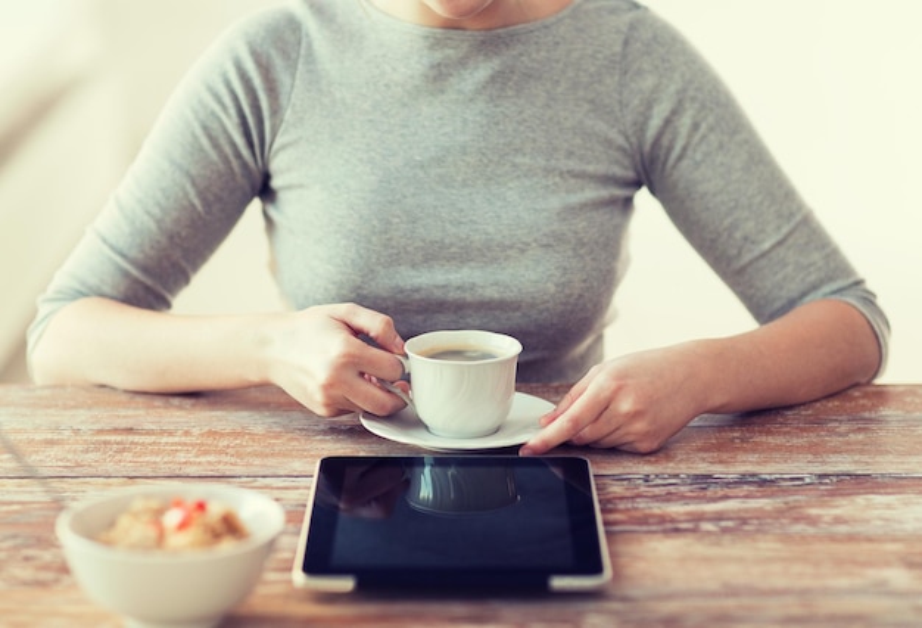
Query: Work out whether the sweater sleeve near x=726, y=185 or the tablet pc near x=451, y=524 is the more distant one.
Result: The sweater sleeve.
